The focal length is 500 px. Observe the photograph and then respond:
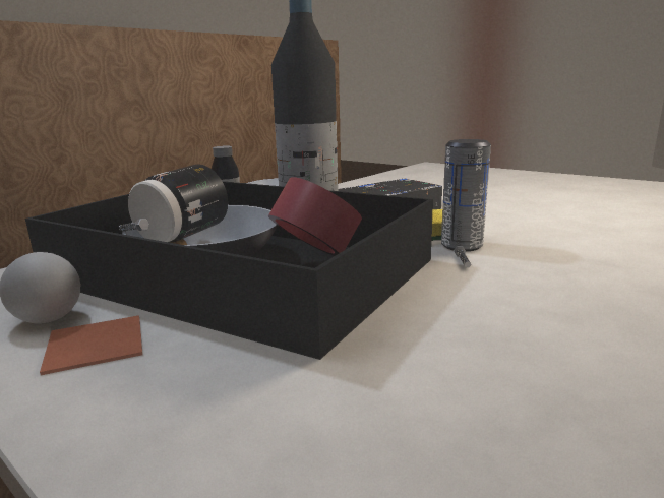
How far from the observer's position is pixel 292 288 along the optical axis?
0.386 meters

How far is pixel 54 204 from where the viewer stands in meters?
0.935

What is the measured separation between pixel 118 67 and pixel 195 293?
2.397 ft

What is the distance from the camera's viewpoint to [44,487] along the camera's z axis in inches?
10.68

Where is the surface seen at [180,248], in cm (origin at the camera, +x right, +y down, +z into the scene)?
(-13.3, 0.0, 43.7)

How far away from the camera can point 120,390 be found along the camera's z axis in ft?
1.176

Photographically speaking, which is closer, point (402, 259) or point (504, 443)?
point (504, 443)

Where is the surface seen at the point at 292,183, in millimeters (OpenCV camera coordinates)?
(-43, -70, 537)

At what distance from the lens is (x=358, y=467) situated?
0.281m

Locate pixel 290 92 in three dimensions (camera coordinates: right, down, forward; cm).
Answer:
(-5.6, -20.7, 66.7)

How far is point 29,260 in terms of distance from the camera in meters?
0.443

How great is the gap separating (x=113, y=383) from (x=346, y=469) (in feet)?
0.635

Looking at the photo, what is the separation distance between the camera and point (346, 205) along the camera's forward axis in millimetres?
525

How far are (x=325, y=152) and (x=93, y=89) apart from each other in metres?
0.542

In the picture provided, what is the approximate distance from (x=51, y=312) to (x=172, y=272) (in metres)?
0.115

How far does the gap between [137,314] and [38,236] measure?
0.171 m

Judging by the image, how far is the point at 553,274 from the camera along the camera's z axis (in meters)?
0.551

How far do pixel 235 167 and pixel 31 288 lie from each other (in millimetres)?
408

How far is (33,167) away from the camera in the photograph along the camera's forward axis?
2.941ft
